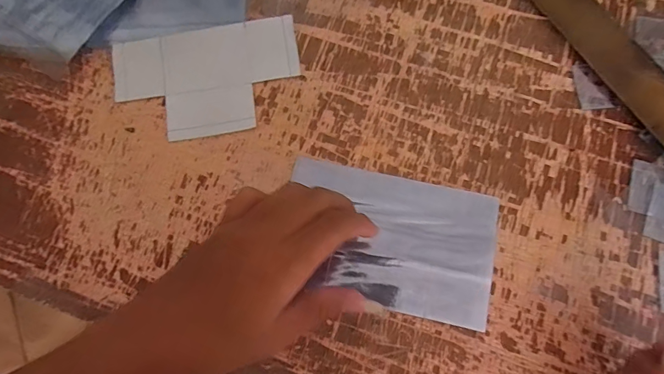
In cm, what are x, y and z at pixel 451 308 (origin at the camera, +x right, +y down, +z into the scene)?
(9.1, 9.3, 29.9)

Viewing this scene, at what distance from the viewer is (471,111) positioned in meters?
0.347

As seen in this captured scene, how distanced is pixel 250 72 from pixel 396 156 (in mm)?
154

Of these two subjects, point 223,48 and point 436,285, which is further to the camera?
point 223,48

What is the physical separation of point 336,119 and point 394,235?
0.378 ft

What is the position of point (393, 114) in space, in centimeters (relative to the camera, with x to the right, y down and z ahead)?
(5.5, -6.5, 34.9)

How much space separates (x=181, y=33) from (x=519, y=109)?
0.316 meters

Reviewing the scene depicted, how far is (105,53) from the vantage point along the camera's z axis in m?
0.368

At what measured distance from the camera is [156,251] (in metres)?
0.320

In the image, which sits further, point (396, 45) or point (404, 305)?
point (396, 45)

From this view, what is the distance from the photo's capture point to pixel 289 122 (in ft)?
1.141

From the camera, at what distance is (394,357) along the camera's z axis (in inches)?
11.57

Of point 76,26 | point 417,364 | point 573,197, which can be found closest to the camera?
point 417,364

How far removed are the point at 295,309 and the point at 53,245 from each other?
8.90 inches

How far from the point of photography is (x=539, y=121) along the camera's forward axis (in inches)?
13.55

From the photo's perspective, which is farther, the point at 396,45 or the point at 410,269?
the point at 396,45

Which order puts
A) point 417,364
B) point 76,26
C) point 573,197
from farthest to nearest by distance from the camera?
point 76,26 → point 573,197 → point 417,364

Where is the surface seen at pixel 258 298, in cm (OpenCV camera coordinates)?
(-4.1, 6.1, 21.6)

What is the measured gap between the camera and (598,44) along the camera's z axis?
36.1 centimetres

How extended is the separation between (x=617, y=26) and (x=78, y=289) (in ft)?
1.742

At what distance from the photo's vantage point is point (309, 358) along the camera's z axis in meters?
0.296

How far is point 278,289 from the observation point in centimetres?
22.0

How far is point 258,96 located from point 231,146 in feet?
0.170
